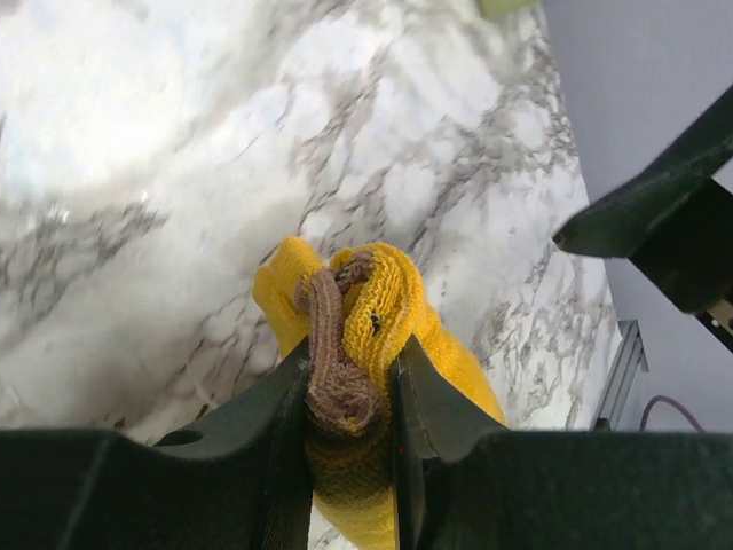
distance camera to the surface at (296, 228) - 10 inches
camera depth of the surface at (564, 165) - 23 inches
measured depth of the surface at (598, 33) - 23 inches
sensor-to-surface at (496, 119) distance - 17 inches
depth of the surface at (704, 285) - 8 inches
